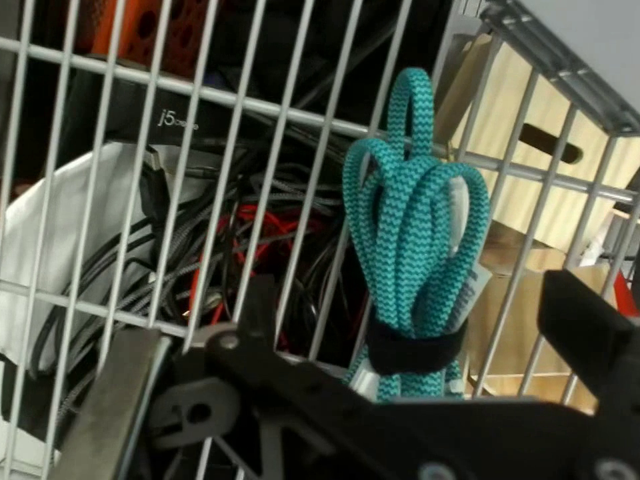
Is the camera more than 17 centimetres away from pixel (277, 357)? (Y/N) N
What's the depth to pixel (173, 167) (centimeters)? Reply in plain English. Roughly 30.1 centimetres from the viewpoint.
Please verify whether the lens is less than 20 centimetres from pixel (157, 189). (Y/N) N
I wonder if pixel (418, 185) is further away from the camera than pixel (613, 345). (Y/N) Y
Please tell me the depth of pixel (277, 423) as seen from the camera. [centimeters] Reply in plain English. Roughly 9.4 centimetres.
